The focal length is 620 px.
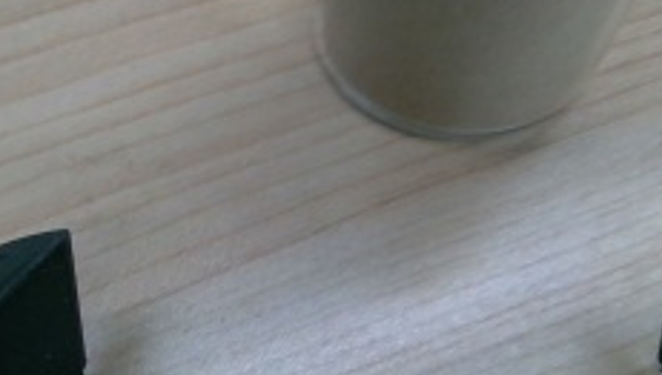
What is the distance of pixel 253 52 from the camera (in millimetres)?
145

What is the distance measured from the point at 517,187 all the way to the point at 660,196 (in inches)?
1.14

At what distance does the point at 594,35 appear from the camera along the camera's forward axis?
0.388 ft

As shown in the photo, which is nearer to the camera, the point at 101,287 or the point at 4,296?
the point at 4,296

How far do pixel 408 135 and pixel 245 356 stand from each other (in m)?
0.06

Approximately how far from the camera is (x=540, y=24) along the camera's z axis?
4.21 inches

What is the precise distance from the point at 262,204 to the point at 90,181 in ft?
0.12

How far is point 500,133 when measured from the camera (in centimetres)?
13.5

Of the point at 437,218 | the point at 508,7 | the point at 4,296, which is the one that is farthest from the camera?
the point at 437,218

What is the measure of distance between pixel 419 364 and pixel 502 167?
0.151ft

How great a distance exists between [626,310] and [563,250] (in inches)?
0.61

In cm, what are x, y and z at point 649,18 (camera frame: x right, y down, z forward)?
(7.6, -4.1, 15.4)

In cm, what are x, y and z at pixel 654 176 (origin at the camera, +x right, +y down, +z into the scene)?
(6.7, -0.2, 13.2)

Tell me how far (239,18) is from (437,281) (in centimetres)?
7.9

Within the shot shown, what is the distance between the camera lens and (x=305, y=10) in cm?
15.2

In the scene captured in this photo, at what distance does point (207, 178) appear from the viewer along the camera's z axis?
0.419 feet

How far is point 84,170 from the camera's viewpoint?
0.419 feet

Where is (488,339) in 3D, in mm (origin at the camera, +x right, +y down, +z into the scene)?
(28, 28, 113)

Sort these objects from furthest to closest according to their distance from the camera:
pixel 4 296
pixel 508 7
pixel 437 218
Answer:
pixel 437 218 > pixel 508 7 > pixel 4 296

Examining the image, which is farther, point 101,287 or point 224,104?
point 224,104

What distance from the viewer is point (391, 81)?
0.12m

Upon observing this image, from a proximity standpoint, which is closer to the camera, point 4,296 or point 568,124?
point 4,296

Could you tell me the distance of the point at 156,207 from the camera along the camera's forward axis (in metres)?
0.12
